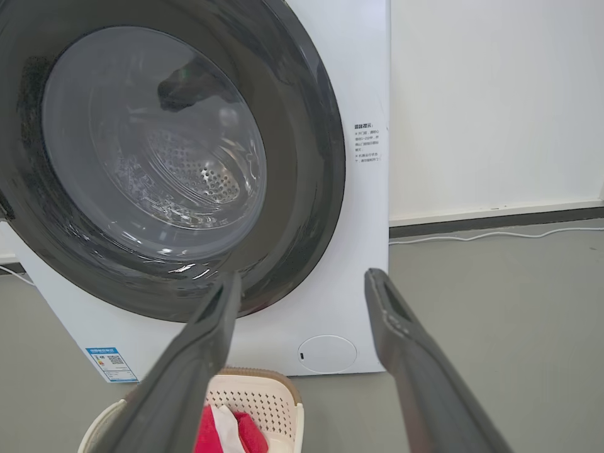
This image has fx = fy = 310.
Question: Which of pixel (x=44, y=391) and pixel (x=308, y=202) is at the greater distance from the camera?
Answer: I think pixel (x=44, y=391).

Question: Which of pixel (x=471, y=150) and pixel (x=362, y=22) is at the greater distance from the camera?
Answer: I think pixel (x=471, y=150).

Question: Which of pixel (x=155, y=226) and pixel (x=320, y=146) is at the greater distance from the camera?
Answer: I think pixel (x=155, y=226).

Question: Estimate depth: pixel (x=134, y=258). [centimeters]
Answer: 45 cm, roughly.

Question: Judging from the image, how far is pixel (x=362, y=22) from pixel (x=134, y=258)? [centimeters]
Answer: It comes to 43 cm.

